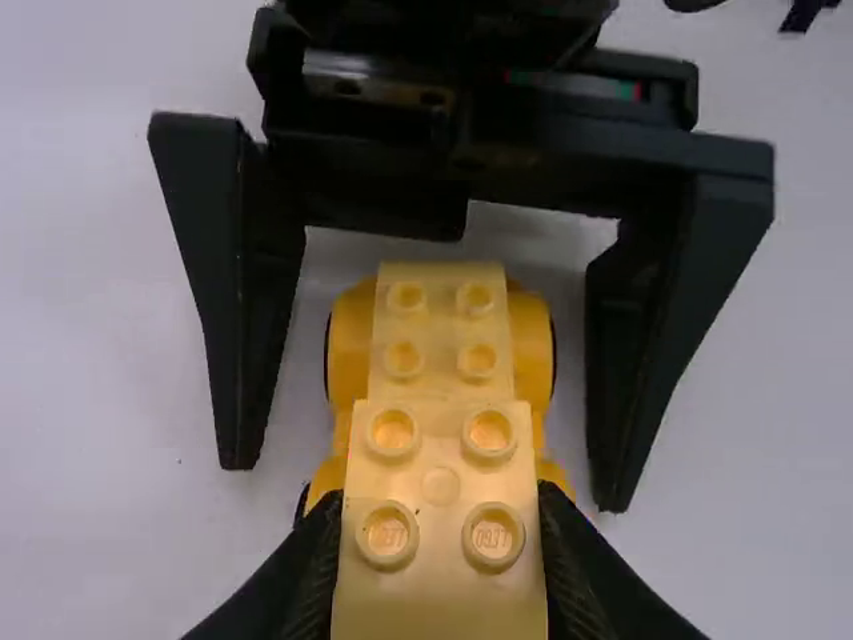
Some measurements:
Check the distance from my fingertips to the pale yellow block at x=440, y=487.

That's about 0.012 m.

